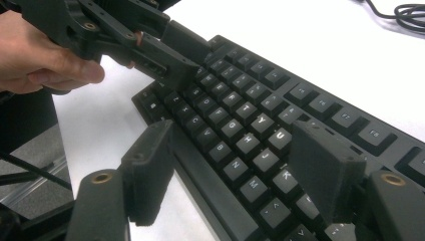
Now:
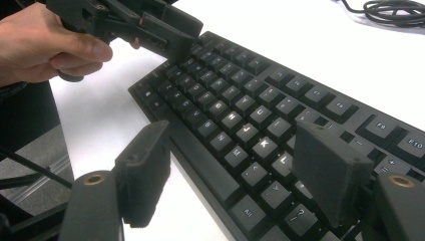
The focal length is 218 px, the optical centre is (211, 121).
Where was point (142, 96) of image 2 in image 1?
[147, 108]
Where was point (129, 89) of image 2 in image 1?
[133, 99]
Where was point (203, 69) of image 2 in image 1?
[214, 80]
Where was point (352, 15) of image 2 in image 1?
[380, 20]
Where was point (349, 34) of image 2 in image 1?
[377, 43]
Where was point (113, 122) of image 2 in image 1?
[116, 134]
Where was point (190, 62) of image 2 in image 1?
[200, 71]
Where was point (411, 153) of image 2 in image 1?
out of view
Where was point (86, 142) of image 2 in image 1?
[87, 155]
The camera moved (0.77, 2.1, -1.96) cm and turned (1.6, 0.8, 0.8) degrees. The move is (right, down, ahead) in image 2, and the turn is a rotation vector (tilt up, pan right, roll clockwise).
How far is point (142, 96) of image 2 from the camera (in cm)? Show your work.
Same point in image 1: (147, 108)
Lens distortion: small
Corrected for the turn = (147, 108) rotated by (-1.6, -0.8, -0.8) degrees = (144, 115)
Parallax in y = 115 - 96 = 19 px
Pixels from centre = 115 - 121 = -6 px
Depth = (focal length * move down - pixels from centre * move ahead) / parallax = (218 * 2.1 - (-6) * (-1.96)) / 19 = (457.8 - 11.76) / 19 = 446.04 / 19 = 23.5 cm
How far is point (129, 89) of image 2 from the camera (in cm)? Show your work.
Same point in image 1: (133, 99)
Lens distortion: small
Corrected for the turn = (133, 99) rotated by (-1.6, -0.8, -0.8) degrees = (129, 106)
Parallax in y = 106 - 89 = 17 px
Pixels from centre = 106 - 121 = -15 px
Depth = (focal length * move down - pixels from centre * move ahead) / parallax = (218 * 2.1 - (-15) * (-1.96)) / 17 = (457.8 - 29.4) / 17 = 428.4 / 17 = 25.2 cm
